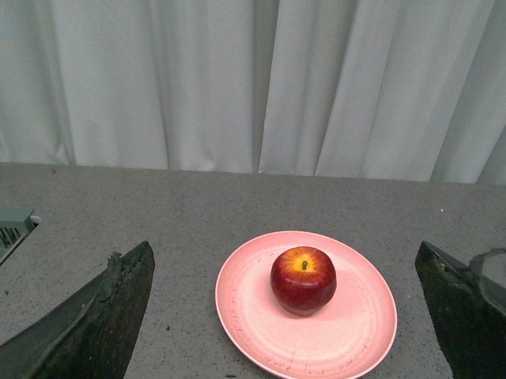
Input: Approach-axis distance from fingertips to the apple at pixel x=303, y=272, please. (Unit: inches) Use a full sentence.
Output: Looking down the gripper's axis, the fingertips are behind the apple at pixel x=303, y=272 by 7.6 inches.
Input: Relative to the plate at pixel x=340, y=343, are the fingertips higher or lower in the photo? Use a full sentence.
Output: The fingertips are higher in the photo.
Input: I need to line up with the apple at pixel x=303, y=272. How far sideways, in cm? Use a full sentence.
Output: For the fingers to line up with the apple at pixel x=303, y=272, the hand should shift 4.9 centimetres to the right.
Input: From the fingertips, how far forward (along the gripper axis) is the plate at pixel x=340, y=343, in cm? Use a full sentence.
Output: Along where the gripper points, the separation between its tips and the plate at pixel x=340, y=343 is 15.2 centimetres.
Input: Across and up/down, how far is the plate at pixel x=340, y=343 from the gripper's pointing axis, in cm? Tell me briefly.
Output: It's 9.3 centimetres to the right and 26.9 centimetres down.
